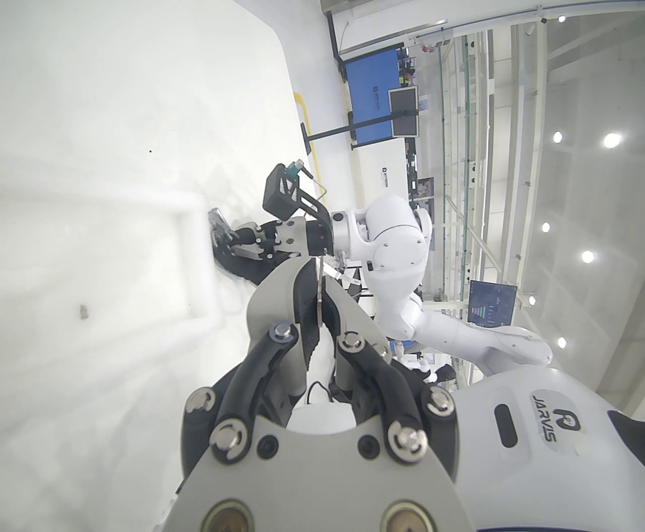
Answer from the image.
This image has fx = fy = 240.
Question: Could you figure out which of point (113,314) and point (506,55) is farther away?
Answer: The more distant is point (506,55).

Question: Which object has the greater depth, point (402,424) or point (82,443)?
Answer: Point (82,443) is the farther one.

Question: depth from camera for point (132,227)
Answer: Roughly 23.1 cm from the viewpoint.

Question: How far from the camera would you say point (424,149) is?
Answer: Maybe 445.5 cm.

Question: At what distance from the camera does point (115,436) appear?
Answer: It's about 21.1 cm away.

